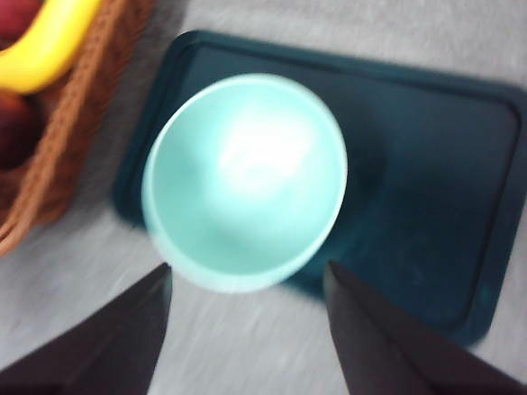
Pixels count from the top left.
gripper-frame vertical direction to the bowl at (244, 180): Down.
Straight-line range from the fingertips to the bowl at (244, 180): 0.165 m.
